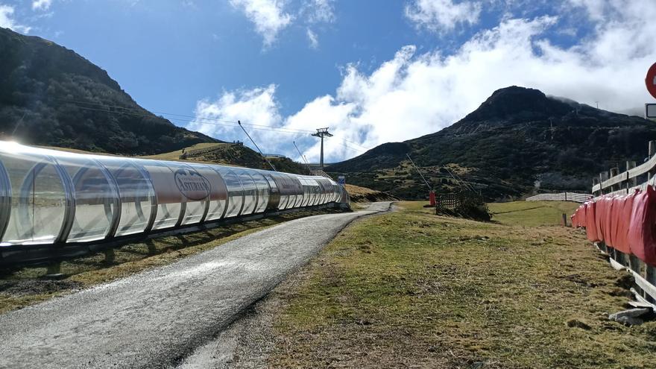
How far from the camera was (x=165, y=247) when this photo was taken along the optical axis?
621 inches

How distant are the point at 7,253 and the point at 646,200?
14.0 metres

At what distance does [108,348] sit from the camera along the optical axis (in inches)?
228

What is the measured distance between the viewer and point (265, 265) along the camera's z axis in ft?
38.4

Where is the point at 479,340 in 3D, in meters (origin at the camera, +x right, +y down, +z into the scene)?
(1.93, 1.99, 5.65)

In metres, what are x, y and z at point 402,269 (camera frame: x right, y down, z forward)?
(1.78, 2.02, 10.55)

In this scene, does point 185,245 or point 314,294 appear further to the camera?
point 185,245

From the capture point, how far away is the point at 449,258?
12.3m

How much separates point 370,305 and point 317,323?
4.19ft

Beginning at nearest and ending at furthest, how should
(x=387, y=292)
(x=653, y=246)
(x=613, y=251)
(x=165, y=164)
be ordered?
(x=653, y=246) < (x=387, y=292) < (x=613, y=251) < (x=165, y=164)

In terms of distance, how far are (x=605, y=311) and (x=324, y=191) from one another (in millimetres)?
43910

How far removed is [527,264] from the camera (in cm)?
1121

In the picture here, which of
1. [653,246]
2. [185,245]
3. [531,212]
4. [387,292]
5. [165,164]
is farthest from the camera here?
[531,212]

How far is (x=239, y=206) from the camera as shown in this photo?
27062mm

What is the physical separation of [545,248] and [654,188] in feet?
25.0

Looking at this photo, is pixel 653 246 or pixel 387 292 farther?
pixel 387 292

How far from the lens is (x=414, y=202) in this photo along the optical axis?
224ft

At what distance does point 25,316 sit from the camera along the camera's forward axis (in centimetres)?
728

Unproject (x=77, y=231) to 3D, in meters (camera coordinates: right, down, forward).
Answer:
(-7.68, 1.44, 13.57)

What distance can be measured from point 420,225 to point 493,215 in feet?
75.9

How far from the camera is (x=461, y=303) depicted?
7484mm

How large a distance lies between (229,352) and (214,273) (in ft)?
18.1

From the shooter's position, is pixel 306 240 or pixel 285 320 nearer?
pixel 285 320
